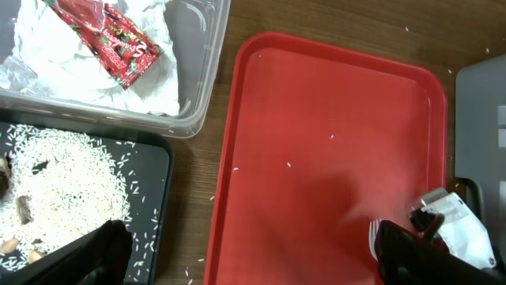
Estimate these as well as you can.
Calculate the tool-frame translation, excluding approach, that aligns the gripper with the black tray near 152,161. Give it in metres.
left: 0.113 metres / down: 0.072 metres
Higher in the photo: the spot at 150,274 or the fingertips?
the fingertips
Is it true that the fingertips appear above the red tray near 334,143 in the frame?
no
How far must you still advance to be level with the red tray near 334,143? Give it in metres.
0.226 metres
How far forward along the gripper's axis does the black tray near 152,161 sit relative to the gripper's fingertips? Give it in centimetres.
17.6 centimetres
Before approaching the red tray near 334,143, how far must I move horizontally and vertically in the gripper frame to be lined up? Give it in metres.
right: 0.105 metres / down: 0.074 metres
